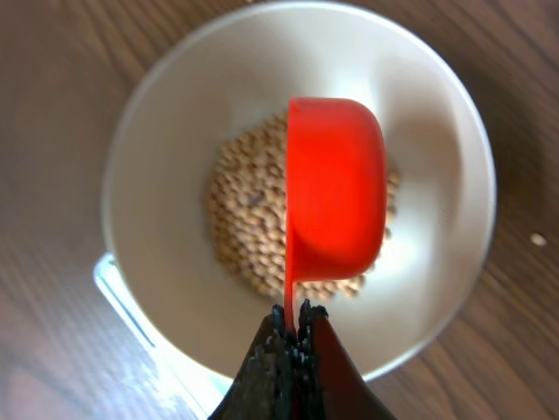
As the crow flies, the white bowl located at (148, 175) to the red scoop located at (335, 186) is 4.9 inches.
The beans located at (253, 222) and the surface at (35, 322) sit about 8.1 inches from each other.
Measured from the camera, the white bowl located at (148, 175) is 7.5 inches away.
The depth of the red scoop located at (335, 186) is 3.7 inches.
Between the surface at (438, 308) and the surface at (529, 152), the distance is 5.9 inches.
The surface at (35, 322) appears at a camera distance of 11.5 inches.
